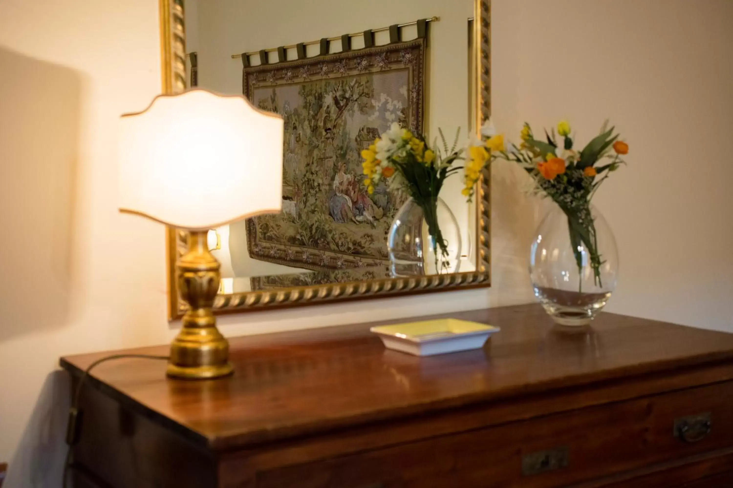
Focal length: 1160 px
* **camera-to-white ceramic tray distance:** 7 feet.
